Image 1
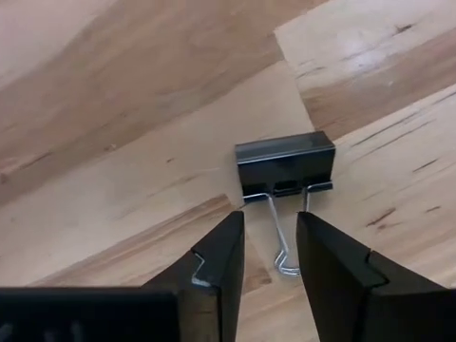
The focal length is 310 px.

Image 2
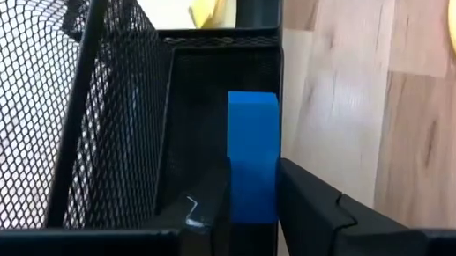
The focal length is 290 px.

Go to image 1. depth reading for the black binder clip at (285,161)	10 cm.
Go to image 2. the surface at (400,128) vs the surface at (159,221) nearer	The surface at (159,221).
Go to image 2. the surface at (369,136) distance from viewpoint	15 cm.
